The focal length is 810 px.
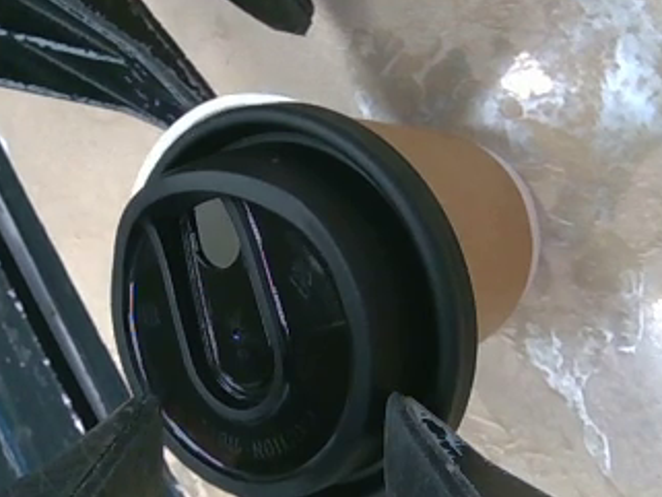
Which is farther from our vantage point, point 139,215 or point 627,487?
point 627,487

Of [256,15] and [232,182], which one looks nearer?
[232,182]

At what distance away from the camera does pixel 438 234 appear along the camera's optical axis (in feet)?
0.491

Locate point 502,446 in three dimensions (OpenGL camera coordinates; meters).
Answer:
(0.054, -0.062, -0.255)

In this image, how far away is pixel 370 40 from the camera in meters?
0.263

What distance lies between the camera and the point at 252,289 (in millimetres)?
163

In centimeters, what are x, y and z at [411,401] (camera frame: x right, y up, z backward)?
(1.4, -2.6, -13.8)

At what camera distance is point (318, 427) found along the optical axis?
0.154 m

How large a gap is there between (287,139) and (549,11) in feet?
0.336

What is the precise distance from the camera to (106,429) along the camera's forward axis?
0.392 ft

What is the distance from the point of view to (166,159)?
188 millimetres

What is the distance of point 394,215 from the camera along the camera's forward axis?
15.4 centimetres

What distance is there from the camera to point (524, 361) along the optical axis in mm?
247

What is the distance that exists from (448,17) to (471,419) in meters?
0.124

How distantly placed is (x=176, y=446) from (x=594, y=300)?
126 millimetres

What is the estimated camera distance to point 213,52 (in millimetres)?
301

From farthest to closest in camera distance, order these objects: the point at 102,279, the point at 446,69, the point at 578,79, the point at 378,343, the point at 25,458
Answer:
the point at 25,458
the point at 102,279
the point at 446,69
the point at 578,79
the point at 378,343

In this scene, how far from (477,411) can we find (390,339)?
12.3 centimetres

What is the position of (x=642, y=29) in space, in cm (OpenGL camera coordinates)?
(7.9, 5.5, -21.6)

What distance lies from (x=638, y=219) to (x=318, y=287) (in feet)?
0.366

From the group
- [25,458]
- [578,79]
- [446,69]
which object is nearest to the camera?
[578,79]

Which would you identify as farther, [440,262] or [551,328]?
[551,328]

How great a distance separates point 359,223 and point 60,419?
0.946 ft
